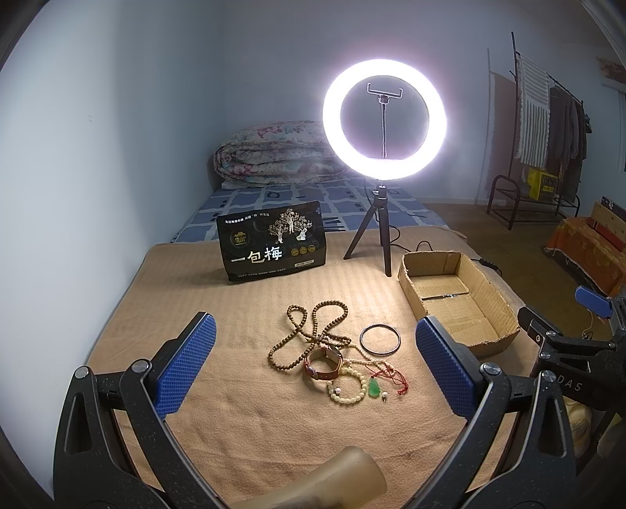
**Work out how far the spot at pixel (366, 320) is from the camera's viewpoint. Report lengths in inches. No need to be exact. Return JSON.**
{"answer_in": 17}

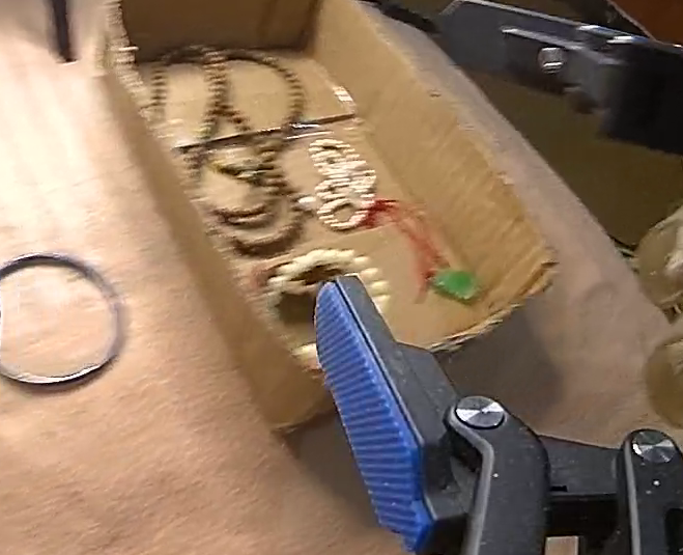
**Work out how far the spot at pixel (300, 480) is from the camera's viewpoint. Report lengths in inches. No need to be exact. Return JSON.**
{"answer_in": 11}

